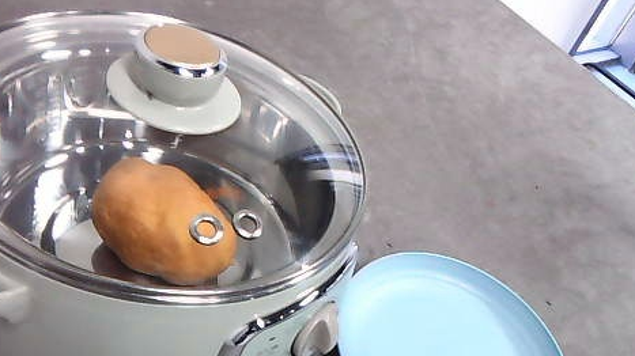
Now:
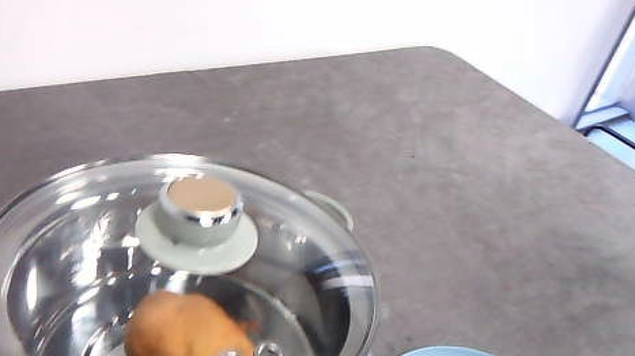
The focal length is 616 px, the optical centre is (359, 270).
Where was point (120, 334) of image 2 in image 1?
[87, 208]
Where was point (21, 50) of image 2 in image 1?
out of view
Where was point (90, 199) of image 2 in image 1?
[59, 51]
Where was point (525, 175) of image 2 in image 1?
[518, 96]
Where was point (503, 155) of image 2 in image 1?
[497, 73]
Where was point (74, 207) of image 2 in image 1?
[41, 57]
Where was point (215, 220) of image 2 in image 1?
[196, 73]
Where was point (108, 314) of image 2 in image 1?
[75, 183]
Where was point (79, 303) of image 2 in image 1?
[46, 167]
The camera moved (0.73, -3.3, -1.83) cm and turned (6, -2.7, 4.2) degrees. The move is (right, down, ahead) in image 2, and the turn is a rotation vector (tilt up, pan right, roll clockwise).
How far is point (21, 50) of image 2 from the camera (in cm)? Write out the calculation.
Match in image 1: out of view, so can't triangulate
Depth by eye ≈ 72.1 cm
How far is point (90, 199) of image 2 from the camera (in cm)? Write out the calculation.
Match in image 1: (59, 51)
Lens distortion: small
Corrected for the turn = (59, 51) rotated by (-6, 2.7, -4.2) degrees = (90, 145)
Shift in y = 145 − 199 = -54 px
Pixels from centre = 145 − 270 = -125 px
Depth = (focal length × move down − pixels from centre × move ahead) / shift = (616 × (-3.3) − (-125) × (-1.83)) / (-54) = (-2032.8 − 228.75) / (-54) = -2261.55 / (-54) = 41.9 cm
